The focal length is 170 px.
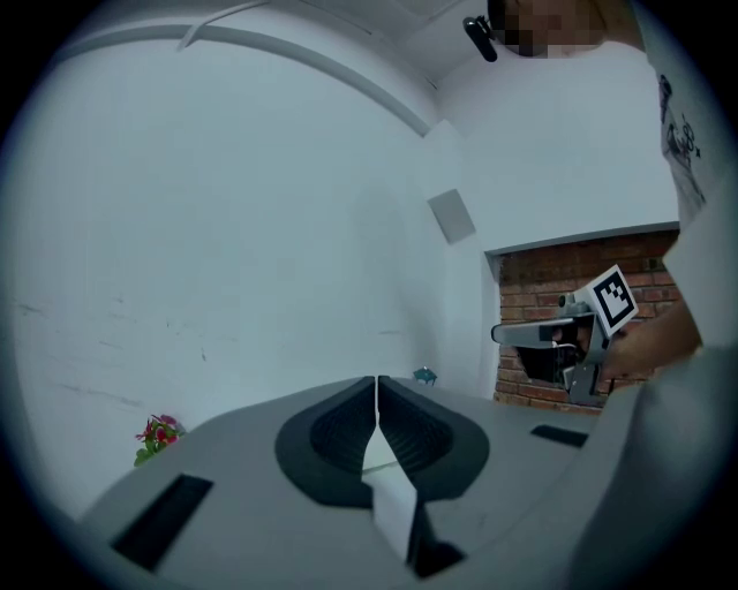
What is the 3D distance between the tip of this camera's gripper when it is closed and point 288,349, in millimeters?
325

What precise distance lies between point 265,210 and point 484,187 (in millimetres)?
942

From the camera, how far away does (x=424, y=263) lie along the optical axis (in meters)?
0.673

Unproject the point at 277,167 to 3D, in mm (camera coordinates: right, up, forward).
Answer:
(-244, 324, 358)

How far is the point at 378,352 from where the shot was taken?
50.7cm

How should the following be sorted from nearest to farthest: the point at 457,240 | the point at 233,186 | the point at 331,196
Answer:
the point at 233,186 → the point at 331,196 → the point at 457,240

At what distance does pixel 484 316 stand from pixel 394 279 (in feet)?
1.437

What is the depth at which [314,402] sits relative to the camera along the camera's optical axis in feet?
0.238

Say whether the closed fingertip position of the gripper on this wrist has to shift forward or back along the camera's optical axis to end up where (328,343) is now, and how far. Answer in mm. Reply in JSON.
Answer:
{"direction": "forward", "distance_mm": 307}

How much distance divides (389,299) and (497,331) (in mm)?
364

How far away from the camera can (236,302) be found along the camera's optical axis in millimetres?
305

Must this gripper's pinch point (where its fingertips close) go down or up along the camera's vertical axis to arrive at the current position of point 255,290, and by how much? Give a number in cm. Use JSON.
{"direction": "up", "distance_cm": 5.8}

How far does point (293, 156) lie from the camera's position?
382 millimetres

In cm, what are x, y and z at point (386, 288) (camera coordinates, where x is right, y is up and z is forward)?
(4.7, 1.4, 54.5)

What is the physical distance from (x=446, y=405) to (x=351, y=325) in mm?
405

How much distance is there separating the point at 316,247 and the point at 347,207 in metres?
0.163

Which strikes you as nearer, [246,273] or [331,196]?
[246,273]

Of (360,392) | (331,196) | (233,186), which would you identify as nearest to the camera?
(360,392)

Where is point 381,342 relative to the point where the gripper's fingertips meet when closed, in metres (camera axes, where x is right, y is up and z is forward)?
(0.019, -0.098, 0.405)

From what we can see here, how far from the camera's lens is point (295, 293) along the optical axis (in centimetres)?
38.0

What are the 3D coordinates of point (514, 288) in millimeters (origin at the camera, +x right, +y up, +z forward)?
(682, 21, 697)

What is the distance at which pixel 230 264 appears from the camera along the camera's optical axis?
0.982 ft

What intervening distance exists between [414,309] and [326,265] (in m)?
0.349

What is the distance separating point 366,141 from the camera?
0.544 metres

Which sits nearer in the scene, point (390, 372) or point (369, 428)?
point (369, 428)

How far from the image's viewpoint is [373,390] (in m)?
0.099

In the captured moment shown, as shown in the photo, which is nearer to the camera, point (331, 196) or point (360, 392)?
point (360, 392)
